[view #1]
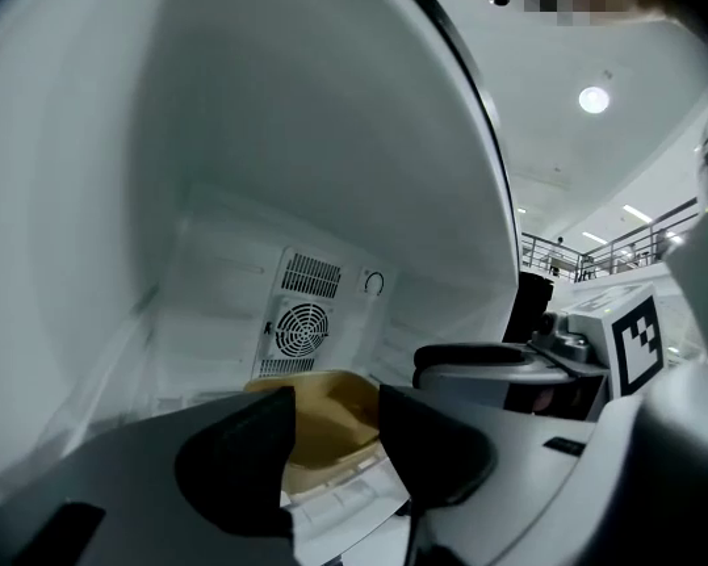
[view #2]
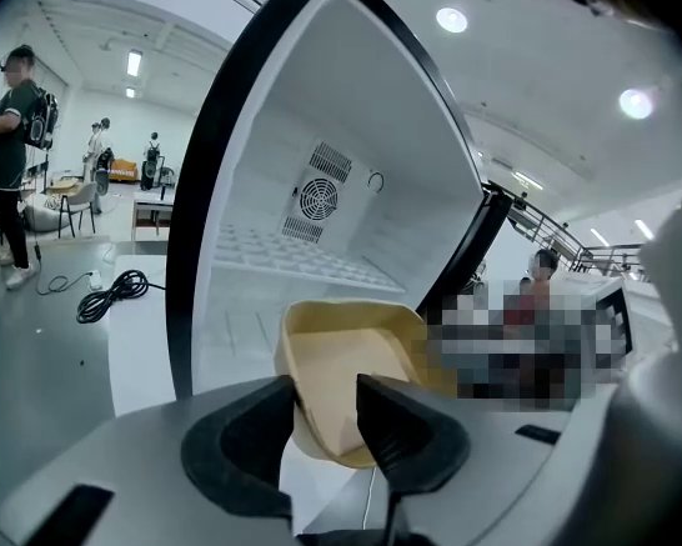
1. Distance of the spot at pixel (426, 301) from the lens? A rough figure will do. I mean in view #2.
375 mm
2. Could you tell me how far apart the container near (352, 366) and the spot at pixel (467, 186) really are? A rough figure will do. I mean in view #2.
345 mm
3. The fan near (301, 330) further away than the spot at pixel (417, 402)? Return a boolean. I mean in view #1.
True
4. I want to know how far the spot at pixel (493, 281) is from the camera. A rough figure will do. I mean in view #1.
241 mm
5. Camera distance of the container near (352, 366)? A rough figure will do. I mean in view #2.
138 mm
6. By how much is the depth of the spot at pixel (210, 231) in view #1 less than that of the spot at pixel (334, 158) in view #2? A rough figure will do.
160 mm
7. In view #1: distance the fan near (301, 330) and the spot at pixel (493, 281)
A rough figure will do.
267 mm
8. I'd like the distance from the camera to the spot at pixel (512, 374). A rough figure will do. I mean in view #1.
100 mm
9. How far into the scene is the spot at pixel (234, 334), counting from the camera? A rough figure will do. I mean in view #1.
207 mm
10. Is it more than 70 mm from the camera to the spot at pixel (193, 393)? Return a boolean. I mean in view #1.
True
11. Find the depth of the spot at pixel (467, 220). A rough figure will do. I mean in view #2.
315 mm
